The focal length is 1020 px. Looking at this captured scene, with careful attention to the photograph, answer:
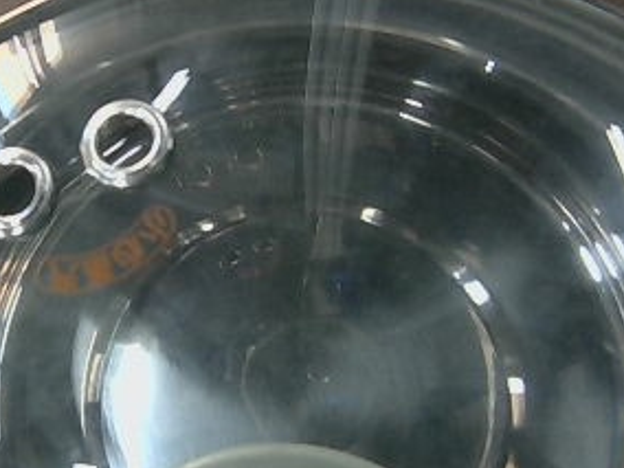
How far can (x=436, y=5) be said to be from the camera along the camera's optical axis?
206mm

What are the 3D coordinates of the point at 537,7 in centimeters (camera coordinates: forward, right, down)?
(20.0, 4.2, -4.3)

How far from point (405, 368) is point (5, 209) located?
11.5 cm

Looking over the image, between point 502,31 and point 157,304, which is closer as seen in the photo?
point 502,31

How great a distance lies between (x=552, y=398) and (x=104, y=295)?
0.386 feet

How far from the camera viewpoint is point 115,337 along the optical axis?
10.46 inches

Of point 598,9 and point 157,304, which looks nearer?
point 598,9

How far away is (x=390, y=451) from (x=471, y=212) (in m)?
0.07

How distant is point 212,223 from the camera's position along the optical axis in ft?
0.85

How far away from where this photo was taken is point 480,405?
27.4cm

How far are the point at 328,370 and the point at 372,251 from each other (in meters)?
0.04

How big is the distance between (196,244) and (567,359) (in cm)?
9.7

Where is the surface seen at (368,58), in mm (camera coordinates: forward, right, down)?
(224, 12, -38)

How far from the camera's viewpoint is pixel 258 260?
0.27m

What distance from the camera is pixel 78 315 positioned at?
0.26 meters

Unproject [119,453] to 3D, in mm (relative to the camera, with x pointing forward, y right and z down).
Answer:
(271, -52, 60)

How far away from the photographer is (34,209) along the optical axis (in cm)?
23.0

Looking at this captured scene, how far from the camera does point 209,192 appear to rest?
252mm

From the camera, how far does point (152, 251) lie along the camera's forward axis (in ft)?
0.85

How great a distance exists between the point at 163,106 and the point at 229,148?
2.3cm

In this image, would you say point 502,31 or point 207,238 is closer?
point 502,31
